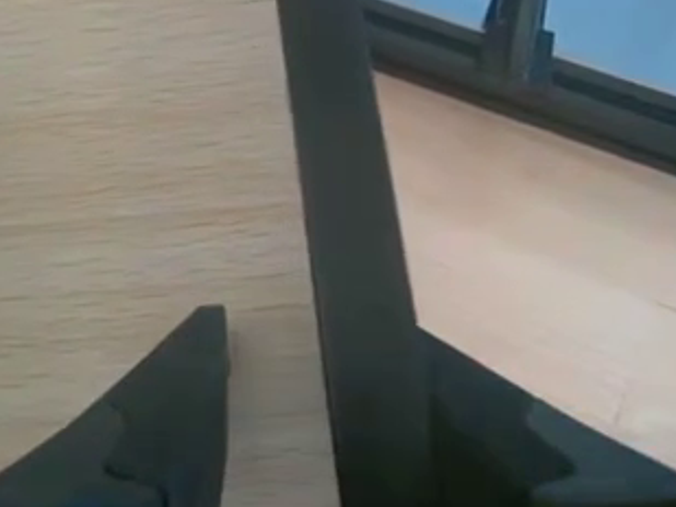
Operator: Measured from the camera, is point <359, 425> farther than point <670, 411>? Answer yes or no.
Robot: no
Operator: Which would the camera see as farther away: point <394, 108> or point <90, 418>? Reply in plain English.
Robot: That would be point <394, 108>.
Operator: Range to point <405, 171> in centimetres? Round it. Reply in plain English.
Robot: 30 centimetres or so.
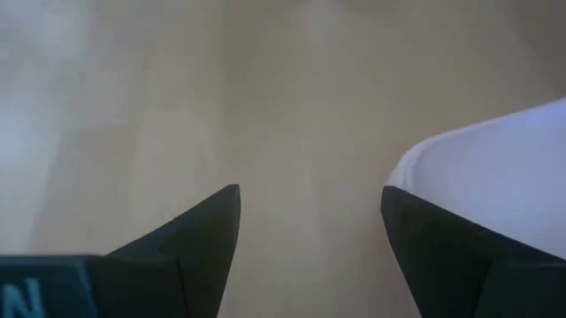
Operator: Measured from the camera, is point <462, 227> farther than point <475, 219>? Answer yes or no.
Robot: no
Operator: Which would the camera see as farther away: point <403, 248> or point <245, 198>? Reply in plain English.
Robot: That would be point <245, 198>.
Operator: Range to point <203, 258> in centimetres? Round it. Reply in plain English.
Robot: 8 centimetres or so.
